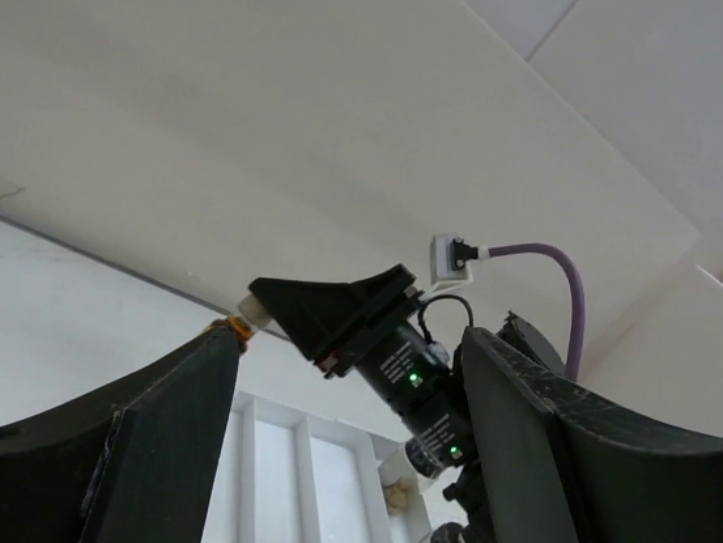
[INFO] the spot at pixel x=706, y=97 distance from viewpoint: 79.5 cm
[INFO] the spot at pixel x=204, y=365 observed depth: 11.8 cm
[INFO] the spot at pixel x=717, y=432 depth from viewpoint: 84.0 cm
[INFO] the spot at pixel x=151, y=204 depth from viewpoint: 71.3 cm
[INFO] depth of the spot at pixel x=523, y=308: 96.3 cm
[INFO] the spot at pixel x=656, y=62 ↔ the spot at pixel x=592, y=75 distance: 10.3 cm
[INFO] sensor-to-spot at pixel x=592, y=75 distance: 74.0 cm
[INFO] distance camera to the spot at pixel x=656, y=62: 74.8 cm
